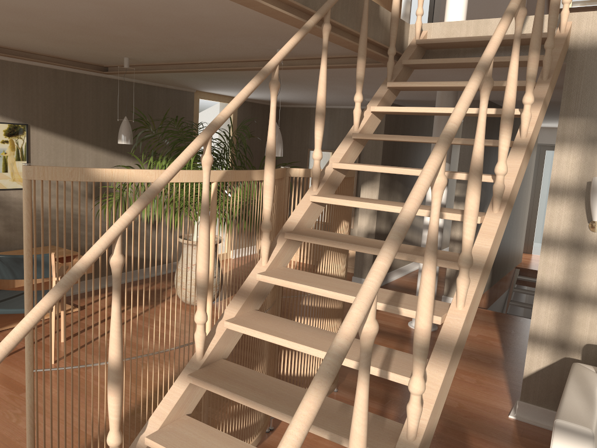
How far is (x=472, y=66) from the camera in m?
3.32

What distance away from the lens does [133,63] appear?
518cm

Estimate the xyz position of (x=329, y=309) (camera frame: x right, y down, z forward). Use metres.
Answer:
(0.20, 0.56, 3.39)

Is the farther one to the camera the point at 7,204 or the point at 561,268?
the point at 7,204

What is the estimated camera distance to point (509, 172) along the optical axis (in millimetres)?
2411

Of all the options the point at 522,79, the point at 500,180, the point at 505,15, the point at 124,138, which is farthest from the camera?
the point at 124,138

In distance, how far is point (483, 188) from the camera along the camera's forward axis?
6.05 m

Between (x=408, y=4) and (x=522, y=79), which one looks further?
(x=522, y=79)

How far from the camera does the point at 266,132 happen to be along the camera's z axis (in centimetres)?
825

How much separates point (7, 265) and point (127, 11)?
2072 mm

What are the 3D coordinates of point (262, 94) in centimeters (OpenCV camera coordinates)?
(-47, -170, 682)

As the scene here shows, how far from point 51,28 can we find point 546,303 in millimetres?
3929

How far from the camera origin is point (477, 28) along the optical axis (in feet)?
11.6

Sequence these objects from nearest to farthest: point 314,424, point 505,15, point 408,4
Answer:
point 314,424, point 505,15, point 408,4

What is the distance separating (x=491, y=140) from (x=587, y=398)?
1.43 metres

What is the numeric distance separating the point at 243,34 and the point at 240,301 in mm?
1961

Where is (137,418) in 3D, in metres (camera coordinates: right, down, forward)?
(-1.02, 1.23, 3.28)

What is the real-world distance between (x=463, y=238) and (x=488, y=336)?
368 centimetres

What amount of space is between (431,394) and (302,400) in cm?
86

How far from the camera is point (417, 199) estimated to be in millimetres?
1370

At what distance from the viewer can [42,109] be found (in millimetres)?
5125

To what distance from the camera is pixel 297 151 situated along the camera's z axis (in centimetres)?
836

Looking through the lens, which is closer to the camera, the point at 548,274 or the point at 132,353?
the point at 548,274
